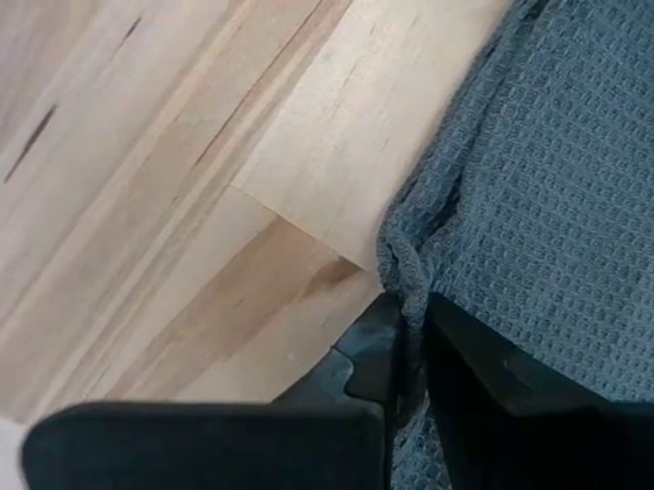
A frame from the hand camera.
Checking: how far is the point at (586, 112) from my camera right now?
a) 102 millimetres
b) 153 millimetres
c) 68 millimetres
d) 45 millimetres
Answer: a
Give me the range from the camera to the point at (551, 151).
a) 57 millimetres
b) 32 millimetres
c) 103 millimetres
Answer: c
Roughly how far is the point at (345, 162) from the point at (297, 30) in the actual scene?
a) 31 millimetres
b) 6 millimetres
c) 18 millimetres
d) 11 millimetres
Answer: a
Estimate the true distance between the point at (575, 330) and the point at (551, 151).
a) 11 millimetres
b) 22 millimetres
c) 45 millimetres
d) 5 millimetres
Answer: c
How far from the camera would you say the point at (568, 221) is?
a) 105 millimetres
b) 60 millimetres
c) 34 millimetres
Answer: a
